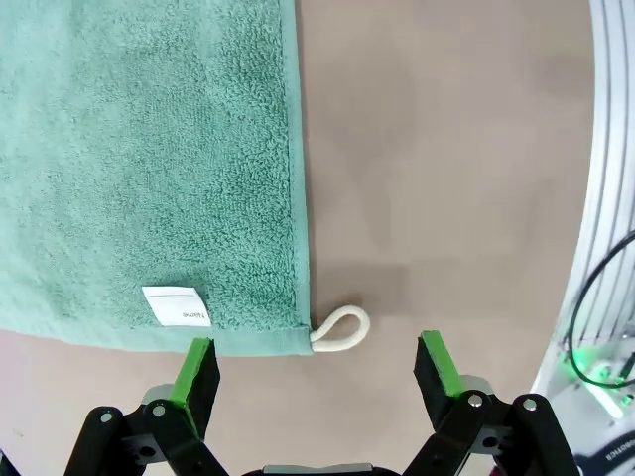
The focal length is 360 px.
Does the towel seen at x=149, y=149 fall at a range of less than 10 inches from the camera?
Yep.
How far off is the towel seen at x=149, y=149 from the spot at x=283, y=107? Roughly is fine. Spell it out.
Three inches.
Which one is more distant from the lens: the spot at x=600, y=364 or the spot at x=502, y=300?
The spot at x=600, y=364.
How far from the camera would you say the spot at x=520, y=390 is? Roughly is fine. Spell it out.
Eight inches.
What's the camera depth reading for the white label seen at x=177, y=305? Roughly is fine. Spell it out.
Seven inches.
Do you think the spot at x=178, y=402 or the spot at x=555, y=241 is closer to the camera?
The spot at x=178, y=402.
Less than 2 inches from the camera: is that where the spot at x=283, y=107 is?
Nope.
